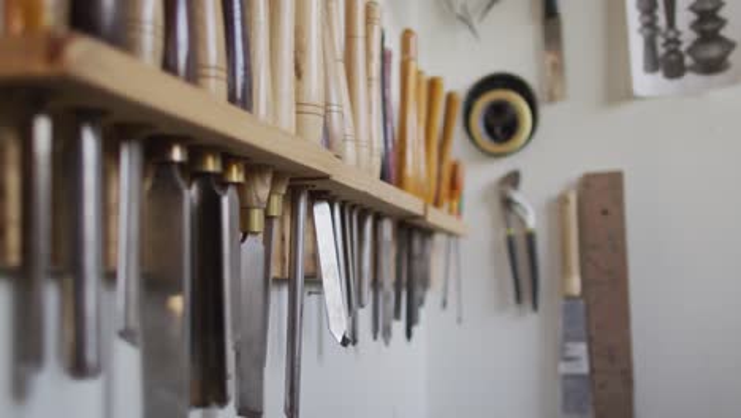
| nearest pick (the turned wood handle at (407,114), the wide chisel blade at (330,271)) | The wide chisel blade |
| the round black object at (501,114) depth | 6 feet |
